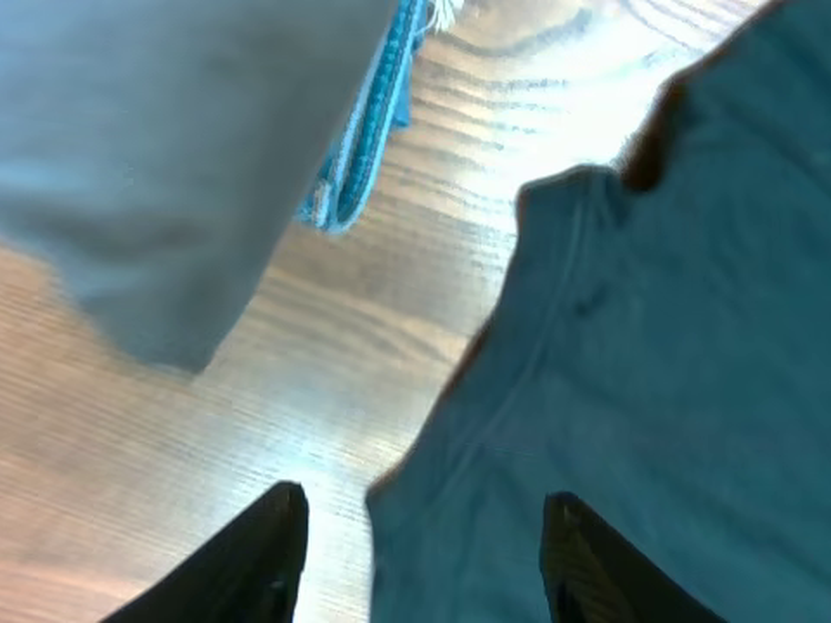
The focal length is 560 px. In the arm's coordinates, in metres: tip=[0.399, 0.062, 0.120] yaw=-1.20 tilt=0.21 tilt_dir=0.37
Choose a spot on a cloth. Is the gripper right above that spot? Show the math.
Cloth: pixel (721, 374)
Spot straight below the gripper: (425, 318)
Error right in the image ≈ 0.118 m
Error up in the image ≈ -0.022 m
Image right, in the arm's axes = (cos(yaw), sin(yaw)) = (cos(-1.20), sin(-1.20)) = (0.362, -0.932)
Image up, in the arm's axes = (-sin(yaw), cos(yaw)) = (0.932, 0.362)
Move = error right × image right + error up × image up = 0.118 × (0.362, -0.932) + (-0.022) × (0.932, 0.362) = (0.022, -0.118) m
New position = tip + move = (0.399, 0.062) + (0.022, -0.118) = (0.421, -0.056) m
Distance to move = √(0.022² + (-0.118)²) = 0.120 m
Lined up (within 0.02 m)? 0.120 ≥ 0.02, so no
